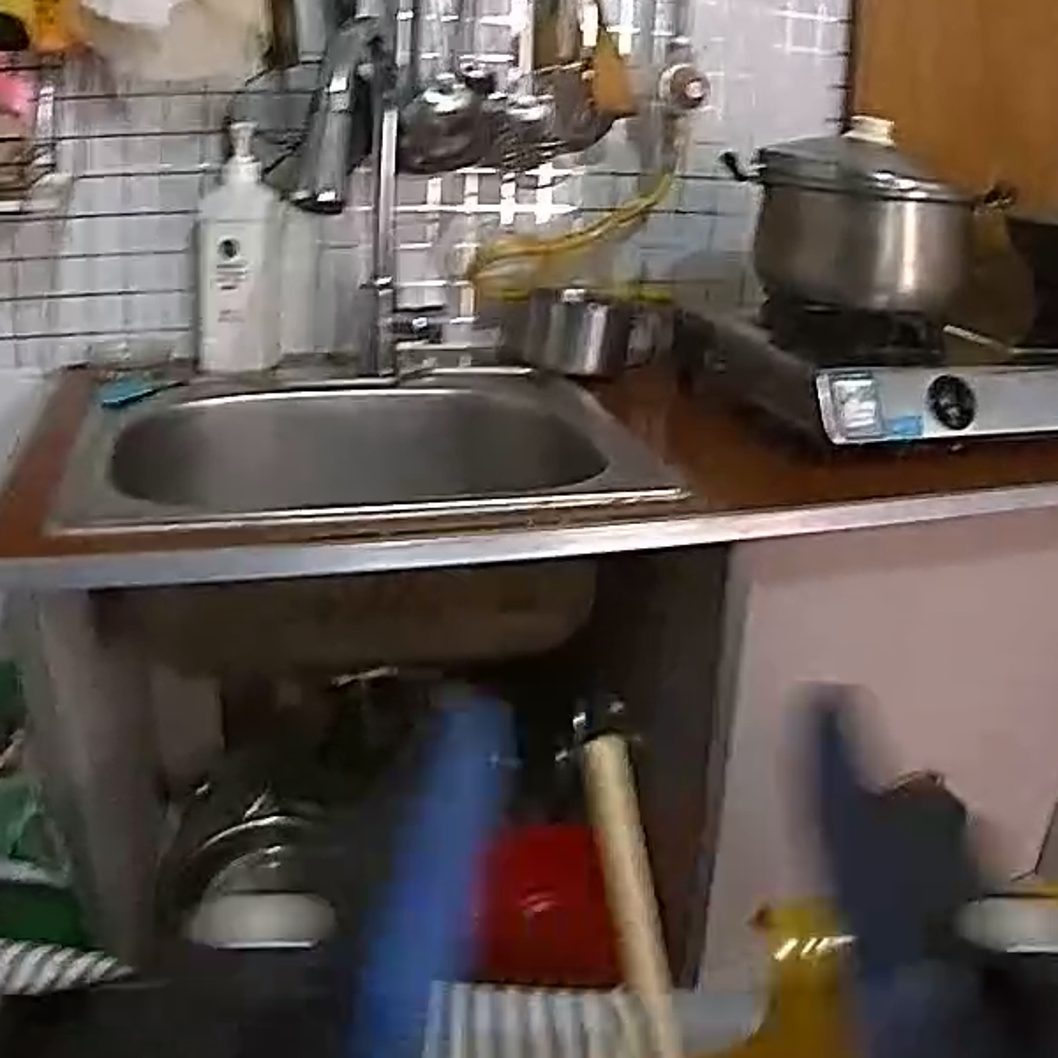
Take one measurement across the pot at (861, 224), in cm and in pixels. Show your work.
True size ≈ 25.3 cm
Edges: (757, 166), (965, 281)
Size in pixels = √((965 − 757)² + (281 − 166)²) = 238 px
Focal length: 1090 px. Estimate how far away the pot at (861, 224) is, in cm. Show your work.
Depth = focal length × true size / size in pixels = 1090 × 25.3 / 238 = 115.9 cm
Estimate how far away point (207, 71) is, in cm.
104.5
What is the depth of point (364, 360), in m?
1.23
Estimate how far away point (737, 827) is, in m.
1.01
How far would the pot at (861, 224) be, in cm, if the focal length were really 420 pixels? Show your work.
Depth = focal length × true size / size in pixels = 420 × 25.3 / 238 = 44.6 cm
